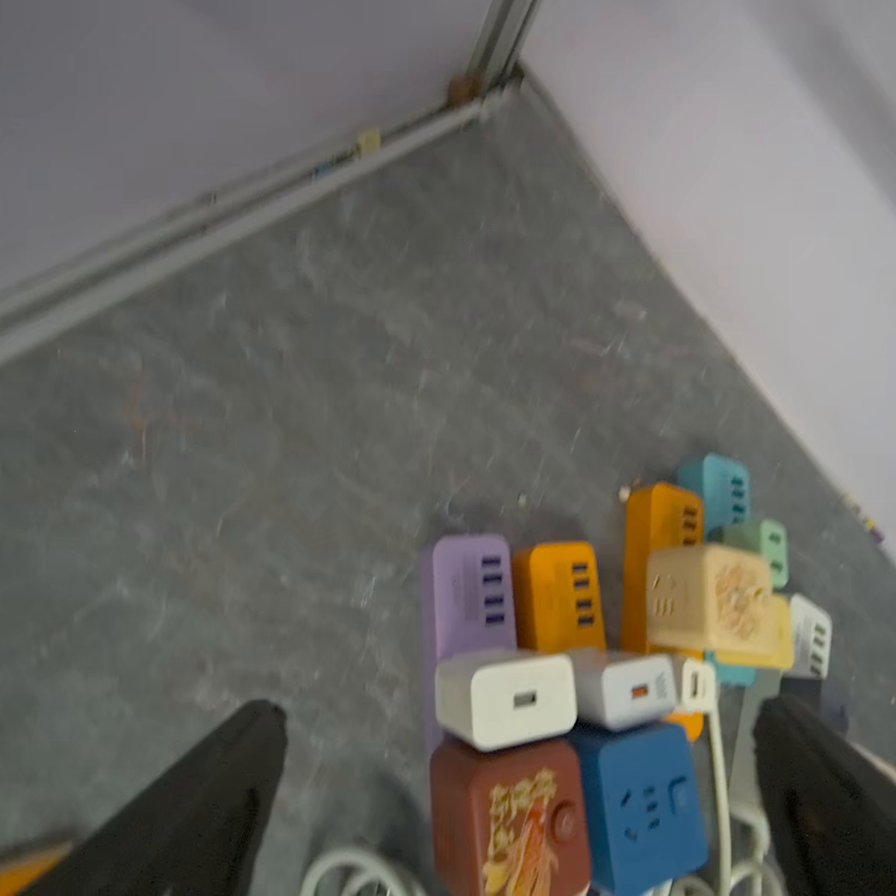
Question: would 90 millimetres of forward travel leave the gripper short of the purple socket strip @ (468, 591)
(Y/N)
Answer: Y

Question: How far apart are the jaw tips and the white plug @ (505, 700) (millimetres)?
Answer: 148 millimetres

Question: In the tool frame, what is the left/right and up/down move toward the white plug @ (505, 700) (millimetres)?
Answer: Left: 1 millimetre; down: 115 millimetres

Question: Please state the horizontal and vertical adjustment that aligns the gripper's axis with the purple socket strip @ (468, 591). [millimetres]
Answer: Left: 23 millimetres; down: 120 millimetres

